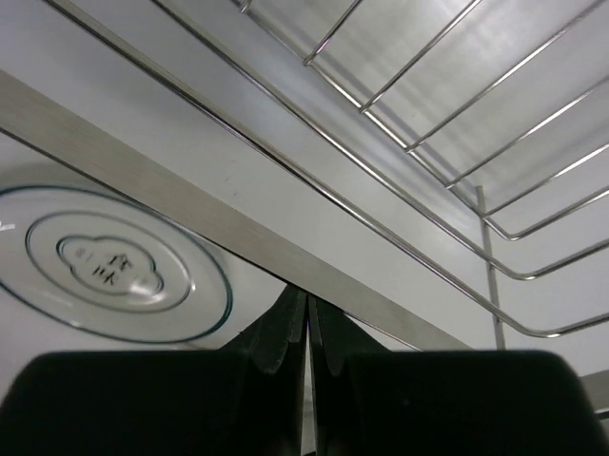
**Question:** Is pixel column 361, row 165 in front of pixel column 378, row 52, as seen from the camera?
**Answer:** No.

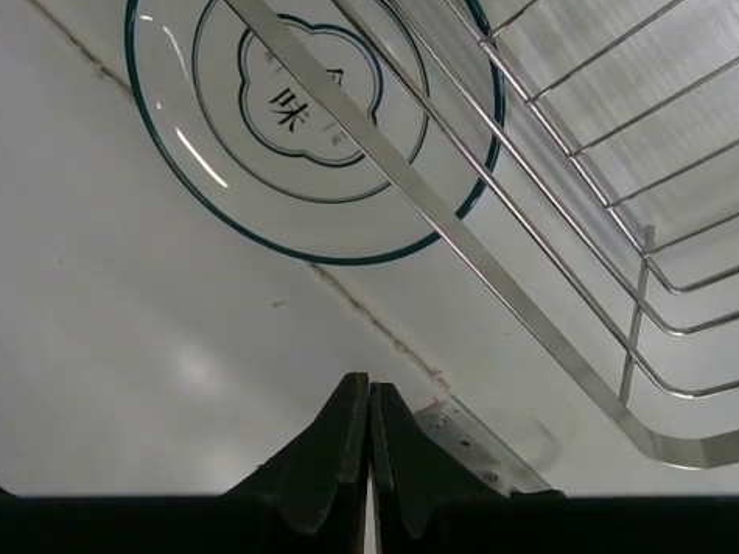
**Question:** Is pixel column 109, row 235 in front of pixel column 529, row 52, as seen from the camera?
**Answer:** No.

